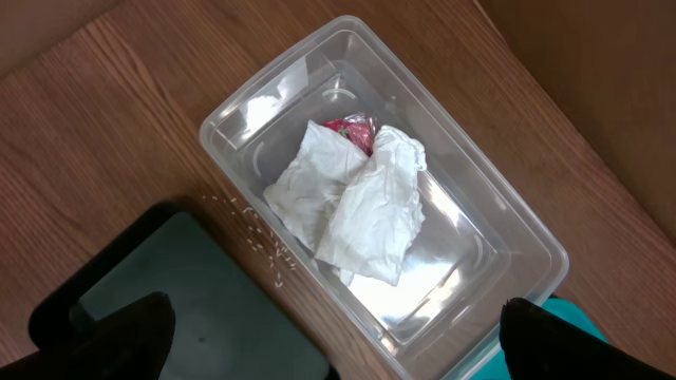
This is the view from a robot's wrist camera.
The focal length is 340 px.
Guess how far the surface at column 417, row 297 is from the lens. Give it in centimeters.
39.6
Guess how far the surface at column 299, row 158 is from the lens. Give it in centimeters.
38.7
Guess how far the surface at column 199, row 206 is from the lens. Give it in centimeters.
38.7
